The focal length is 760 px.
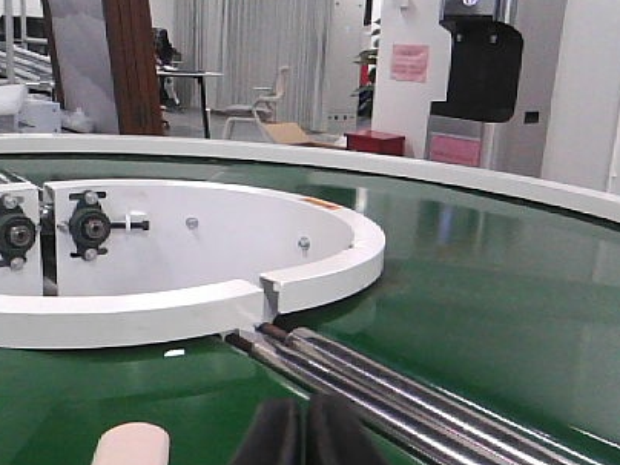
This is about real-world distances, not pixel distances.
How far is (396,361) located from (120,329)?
0.784ft

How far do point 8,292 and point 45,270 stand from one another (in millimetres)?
66

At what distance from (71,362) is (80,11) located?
5.802 feet

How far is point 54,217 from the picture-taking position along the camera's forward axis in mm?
1107

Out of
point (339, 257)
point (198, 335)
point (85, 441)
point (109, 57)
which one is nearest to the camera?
point (85, 441)

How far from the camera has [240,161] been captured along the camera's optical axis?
1.74 metres

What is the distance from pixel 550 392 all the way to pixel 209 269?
657mm

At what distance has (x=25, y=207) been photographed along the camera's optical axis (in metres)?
1.07

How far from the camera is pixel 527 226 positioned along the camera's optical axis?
1.22 metres

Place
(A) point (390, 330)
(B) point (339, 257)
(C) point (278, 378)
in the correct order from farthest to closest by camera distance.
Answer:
(B) point (339, 257)
(A) point (390, 330)
(C) point (278, 378)

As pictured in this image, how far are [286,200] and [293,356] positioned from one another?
0.50 m

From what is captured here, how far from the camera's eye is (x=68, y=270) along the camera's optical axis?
113.5 cm

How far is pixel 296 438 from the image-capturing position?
106 mm

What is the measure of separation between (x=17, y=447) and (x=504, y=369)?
0.40 metres

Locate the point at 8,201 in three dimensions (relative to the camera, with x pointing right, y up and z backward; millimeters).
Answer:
(-417, 42, -1050)

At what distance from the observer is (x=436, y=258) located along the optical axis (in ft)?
3.30

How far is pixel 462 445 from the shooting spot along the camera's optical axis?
0.52 metres

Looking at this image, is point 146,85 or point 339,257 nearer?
point 339,257

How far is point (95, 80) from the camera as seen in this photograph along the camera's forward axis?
7.171 feet

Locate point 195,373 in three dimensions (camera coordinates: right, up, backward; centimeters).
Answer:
(-9.2, -11.4, -60.4)

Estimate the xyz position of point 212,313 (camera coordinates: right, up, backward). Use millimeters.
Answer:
(-86, -72, -666)

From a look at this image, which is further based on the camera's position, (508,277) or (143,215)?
(143,215)

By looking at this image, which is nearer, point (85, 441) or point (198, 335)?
point (85, 441)
